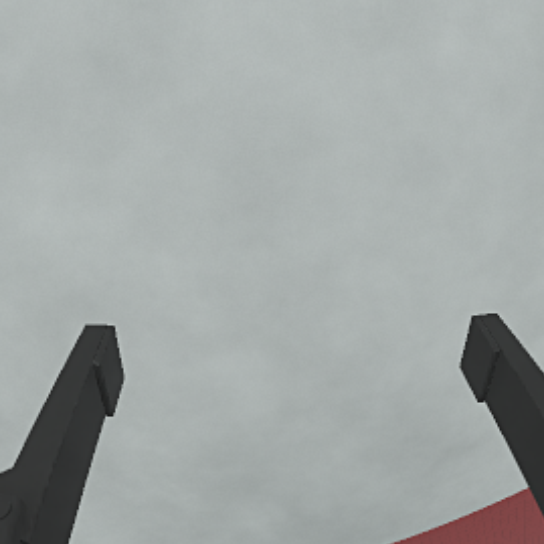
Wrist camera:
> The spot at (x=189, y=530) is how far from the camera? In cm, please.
32.8 centimetres
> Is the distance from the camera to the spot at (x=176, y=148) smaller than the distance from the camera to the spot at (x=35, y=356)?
yes
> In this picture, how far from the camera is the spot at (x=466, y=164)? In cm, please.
21.3 centimetres
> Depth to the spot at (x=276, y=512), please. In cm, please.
32.3 centimetres
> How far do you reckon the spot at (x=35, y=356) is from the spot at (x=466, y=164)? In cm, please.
23.0 centimetres
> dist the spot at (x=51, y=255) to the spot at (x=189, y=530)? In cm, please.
22.4 centimetres
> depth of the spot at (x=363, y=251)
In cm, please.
22.9 centimetres
